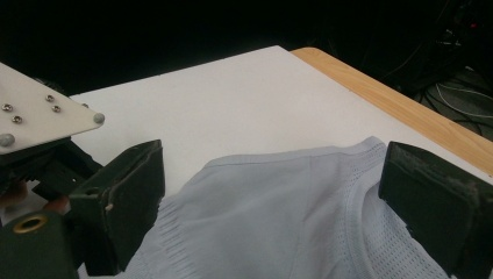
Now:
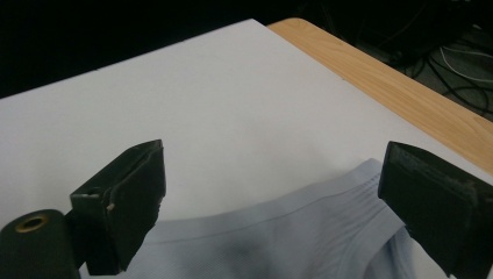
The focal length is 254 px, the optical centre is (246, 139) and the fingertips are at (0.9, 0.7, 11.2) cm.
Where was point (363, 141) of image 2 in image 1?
[366, 132]
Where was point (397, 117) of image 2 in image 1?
[391, 118]
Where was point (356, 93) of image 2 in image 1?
[360, 100]
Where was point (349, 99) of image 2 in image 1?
[354, 104]
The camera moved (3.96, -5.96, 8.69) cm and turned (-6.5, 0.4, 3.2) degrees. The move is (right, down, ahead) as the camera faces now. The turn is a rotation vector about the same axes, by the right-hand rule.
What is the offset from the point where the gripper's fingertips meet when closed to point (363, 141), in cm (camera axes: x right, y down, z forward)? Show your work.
In image 1: (366, 132)
Lens distortion: small
With the camera's turn undone = (366, 132) rotated by (6.5, -0.4, -3.2) degrees = (364, 96)
Parallax in y = 96 - 141 = -45 px
Pixels from centre = 96 - 139 = -43 px
Depth = (focal length * move down - pixels from centre * move ahead) / parallax = (254 * (-5.96) - (-43) * 8.69) / (-45) = (-1513.84 - (-373.67)) / (-45) = -1140.17 / (-45) = 25.3 cm
Right of the camera = (x - centre x) * depth / focal length = (363 - 246) * 25.3 / 254 = 11.7 cm
Down from the camera = (y - centre y) * depth / focal length = (141 - 139) * 25.3 / 254 = 0.2 cm
Offset = (right, down, depth) - fingertips = (11.7, 0.2, 25.3) - (0.9, 0.7, 11.2) = (10.8, -0.5, 14.1) cm
Between the fingers? no
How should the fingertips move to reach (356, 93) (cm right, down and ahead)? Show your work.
In image 1: (360, 100)
Lens distortion: small
With the camera's turn undone = (360, 100) rotated by (6.5, -0.4, -3.2) degrees = (358, 64)
Parallax in y = 64 - 93 = -29 px
Pixels from centre = 64 - 139 = -75 px
Depth = (focal length * move down - pixels from centre * move ahead) / parallax = (254 * (-5.96) - (-75) * 8.69) / (-29) = (-1513.84 - (-651.75)) / (-29) = -862.09 / (-29) = 29.7 cm
Right of the camera = (x - centre x) * depth / focal length = (356 - 246) * 29.7 / 254 = 12.9 cm
Down from the camera = (y - centre y) * depth / focal length = (93 - 139) * 29.7 / 254 = -5.4 cm
Offset = (right, down, depth) - fingertips = (12.9, -5.4, 29.7) - (0.9, 0.7, 11.2) = (12.0, -6.1, 18.5) cm
Between the fingers? no
